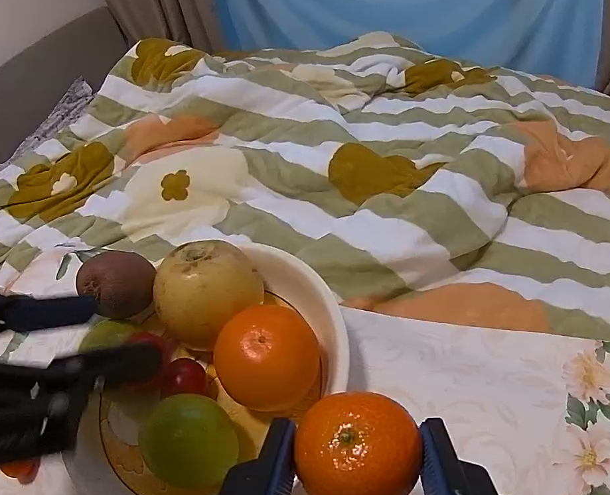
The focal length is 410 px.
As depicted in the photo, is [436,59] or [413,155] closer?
[413,155]

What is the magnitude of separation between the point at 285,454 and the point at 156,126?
36.33 inches

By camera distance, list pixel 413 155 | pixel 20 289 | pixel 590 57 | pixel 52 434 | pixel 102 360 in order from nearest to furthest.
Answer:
pixel 52 434, pixel 102 360, pixel 20 289, pixel 413 155, pixel 590 57

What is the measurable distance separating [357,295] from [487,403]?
0.267 m

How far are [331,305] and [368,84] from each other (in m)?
0.818

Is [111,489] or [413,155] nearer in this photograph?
[111,489]

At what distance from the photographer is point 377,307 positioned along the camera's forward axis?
1.524 feet

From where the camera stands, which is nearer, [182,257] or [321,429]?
[321,429]

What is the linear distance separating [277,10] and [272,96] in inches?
29.35

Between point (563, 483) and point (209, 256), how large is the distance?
9.49 inches

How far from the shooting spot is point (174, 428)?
17.6 centimetres

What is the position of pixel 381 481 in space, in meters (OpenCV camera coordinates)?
(0.019, 0.060, 0.092)

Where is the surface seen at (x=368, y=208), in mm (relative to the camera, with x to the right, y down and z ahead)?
(84, -54, 552)

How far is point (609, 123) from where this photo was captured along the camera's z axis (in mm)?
699

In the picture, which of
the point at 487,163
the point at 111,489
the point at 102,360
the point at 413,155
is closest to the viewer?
the point at 102,360

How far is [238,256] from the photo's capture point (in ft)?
0.816

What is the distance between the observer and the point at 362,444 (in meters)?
0.097

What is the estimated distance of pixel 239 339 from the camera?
210mm

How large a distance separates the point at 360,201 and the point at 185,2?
1.179 metres

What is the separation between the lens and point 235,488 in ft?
0.254

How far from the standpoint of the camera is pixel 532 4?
3.124 feet

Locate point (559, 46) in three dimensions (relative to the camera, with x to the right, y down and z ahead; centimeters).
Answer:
(75.5, -69.1, 99.7)

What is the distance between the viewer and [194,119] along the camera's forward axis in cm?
86.5
